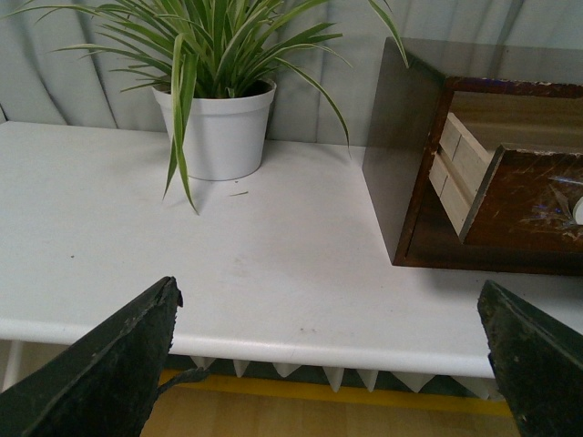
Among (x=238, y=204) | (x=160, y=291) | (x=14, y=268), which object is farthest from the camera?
(x=238, y=204)

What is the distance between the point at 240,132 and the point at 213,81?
77 mm

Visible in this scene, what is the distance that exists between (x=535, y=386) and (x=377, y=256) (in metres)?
0.355

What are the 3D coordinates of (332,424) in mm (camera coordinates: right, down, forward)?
(112, 537, 964)

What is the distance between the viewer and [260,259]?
1.345ft

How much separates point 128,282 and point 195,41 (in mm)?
301

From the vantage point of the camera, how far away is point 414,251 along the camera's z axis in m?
0.399

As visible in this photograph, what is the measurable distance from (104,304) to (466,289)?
368 mm

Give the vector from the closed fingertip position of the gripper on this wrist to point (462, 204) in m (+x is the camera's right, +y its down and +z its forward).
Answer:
(0.114, -0.032, 0.162)

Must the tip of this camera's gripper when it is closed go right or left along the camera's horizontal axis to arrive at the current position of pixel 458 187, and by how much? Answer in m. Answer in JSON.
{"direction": "right", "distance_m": 0.116}

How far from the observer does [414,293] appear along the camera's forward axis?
37.9 cm

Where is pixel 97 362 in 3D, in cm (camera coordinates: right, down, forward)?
(-3.5, 2.5, 6.6)

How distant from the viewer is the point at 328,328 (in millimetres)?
335

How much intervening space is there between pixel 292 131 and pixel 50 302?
0.483 metres

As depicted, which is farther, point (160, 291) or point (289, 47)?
point (289, 47)

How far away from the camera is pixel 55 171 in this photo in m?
0.550

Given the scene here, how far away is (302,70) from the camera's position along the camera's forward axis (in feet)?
2.008

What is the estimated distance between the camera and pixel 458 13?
21.55 inches

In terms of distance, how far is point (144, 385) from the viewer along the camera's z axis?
81 mm

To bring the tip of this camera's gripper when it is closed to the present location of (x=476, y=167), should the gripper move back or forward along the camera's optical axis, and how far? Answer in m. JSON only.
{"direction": "forward", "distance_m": 0.142}

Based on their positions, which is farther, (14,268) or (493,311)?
(14,268)

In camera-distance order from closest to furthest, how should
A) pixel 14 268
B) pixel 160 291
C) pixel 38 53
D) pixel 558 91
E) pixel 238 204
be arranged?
pixel 160 291, pixel 558 91, pixel 14 268, pixel 238 204, pixel 38 53

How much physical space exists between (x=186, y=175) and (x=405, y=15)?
418 millimetres

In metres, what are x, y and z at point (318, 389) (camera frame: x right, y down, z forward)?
(0.078, 0.476, 1.042)

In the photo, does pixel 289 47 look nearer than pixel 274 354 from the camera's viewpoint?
No

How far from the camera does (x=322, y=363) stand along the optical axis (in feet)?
1.036

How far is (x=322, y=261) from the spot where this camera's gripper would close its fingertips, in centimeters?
31.4
